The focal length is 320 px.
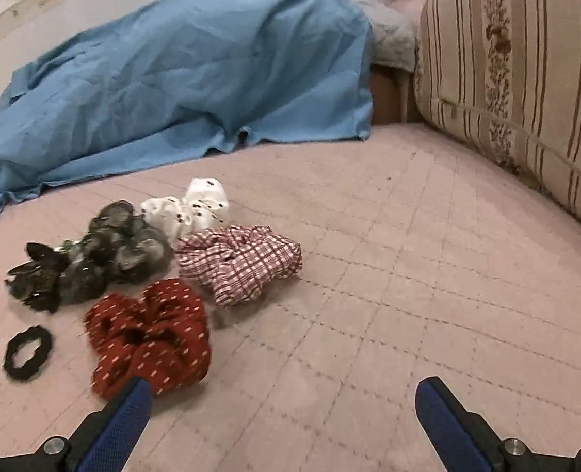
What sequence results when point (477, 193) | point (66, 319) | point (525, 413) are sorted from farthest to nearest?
point (477, 193) > point (66, 319) > point (525, 413)

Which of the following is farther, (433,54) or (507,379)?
(433,54)

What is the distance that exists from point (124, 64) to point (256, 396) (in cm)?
58.6

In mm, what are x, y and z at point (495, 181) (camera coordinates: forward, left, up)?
(390, -297, 91)

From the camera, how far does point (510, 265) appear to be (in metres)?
0.228

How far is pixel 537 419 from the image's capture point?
0.114m

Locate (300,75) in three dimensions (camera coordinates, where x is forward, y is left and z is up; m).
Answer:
(0.548, -0.020, 0.309)

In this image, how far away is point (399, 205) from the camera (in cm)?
32.3

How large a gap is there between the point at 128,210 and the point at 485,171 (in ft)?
1.595

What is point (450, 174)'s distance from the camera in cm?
40.0

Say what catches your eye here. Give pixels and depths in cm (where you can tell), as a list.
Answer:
- dark red dotted scrunchie (150, 337): 15.1 cm
- small black ring tie (28, 352)
- checked scrunchie (238, 260): 19.9 cm

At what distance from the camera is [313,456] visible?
0.402ft

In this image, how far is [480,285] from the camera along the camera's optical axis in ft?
0.692

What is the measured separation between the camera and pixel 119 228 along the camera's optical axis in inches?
9.56

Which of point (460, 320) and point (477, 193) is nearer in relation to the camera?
point (460, 320)

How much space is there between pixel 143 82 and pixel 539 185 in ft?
2.201

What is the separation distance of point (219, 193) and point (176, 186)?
0.142m

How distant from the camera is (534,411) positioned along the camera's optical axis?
11.9cm
